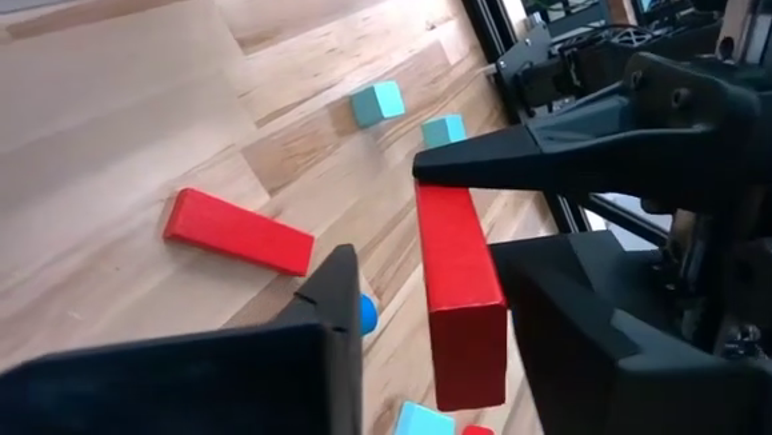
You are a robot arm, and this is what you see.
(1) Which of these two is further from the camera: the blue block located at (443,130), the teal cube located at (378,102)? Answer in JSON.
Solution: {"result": "blue block"}
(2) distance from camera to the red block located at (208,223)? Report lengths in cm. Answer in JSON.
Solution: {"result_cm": 24.8}
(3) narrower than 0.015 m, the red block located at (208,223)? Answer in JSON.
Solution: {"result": false}
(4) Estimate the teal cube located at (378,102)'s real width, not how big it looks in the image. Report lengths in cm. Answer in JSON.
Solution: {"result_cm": 2.9}
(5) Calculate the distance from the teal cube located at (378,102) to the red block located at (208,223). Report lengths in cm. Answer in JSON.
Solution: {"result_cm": 16.3}
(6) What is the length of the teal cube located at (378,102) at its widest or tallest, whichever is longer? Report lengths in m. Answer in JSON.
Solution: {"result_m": 0.043}
